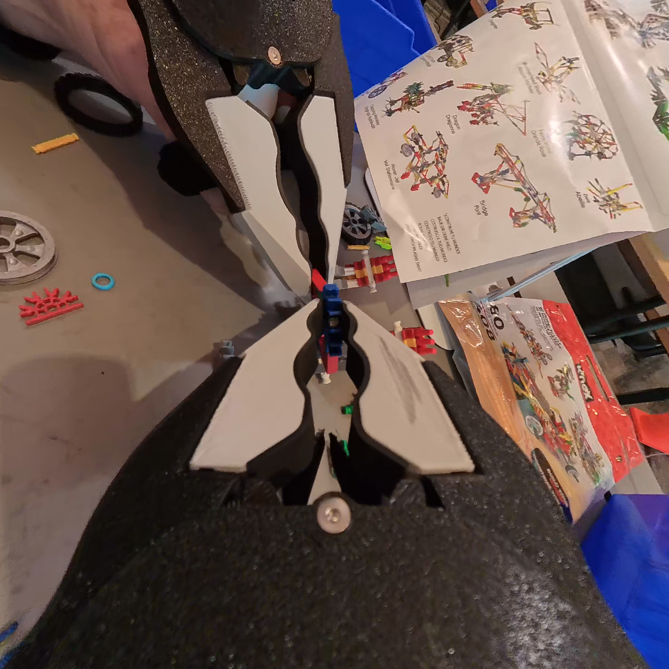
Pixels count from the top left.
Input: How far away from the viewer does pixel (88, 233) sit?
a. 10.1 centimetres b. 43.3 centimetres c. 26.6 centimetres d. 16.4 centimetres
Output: d
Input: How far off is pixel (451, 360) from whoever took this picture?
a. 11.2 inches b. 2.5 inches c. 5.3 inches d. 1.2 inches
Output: a
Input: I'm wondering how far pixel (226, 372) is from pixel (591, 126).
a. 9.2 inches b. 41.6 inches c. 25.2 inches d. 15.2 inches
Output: a
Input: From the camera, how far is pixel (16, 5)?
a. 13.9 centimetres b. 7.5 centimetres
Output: a
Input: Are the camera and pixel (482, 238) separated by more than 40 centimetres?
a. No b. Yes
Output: a
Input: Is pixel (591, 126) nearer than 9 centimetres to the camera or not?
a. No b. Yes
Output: a
